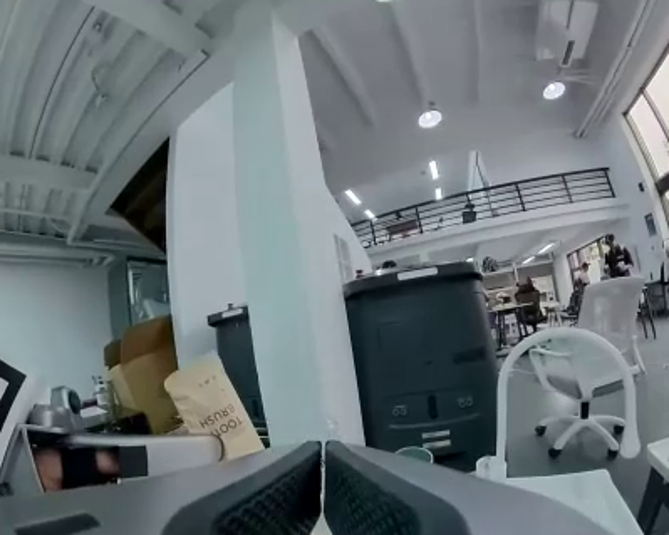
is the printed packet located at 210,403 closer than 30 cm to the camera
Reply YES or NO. YES
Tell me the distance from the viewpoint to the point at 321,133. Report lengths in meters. Approximately 5.549 m
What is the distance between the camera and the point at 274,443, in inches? Approximately 23.6 in
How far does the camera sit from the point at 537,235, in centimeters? Approximately 481.7 cm
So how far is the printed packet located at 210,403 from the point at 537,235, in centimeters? Approximately 653.9 cm
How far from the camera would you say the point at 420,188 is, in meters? Approximately 6.086 m
